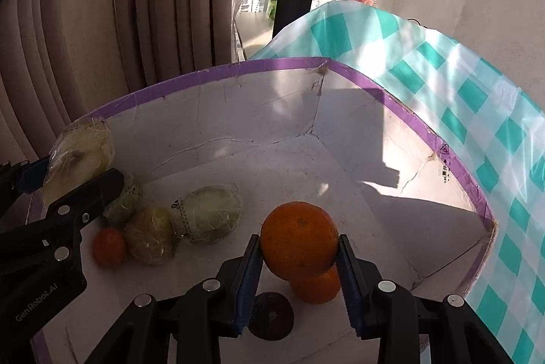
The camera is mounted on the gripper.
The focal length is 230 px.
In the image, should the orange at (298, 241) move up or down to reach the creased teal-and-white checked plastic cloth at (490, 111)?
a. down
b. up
b.
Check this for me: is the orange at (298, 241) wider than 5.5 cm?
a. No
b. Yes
a.
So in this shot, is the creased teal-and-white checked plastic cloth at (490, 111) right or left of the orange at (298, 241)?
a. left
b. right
b.
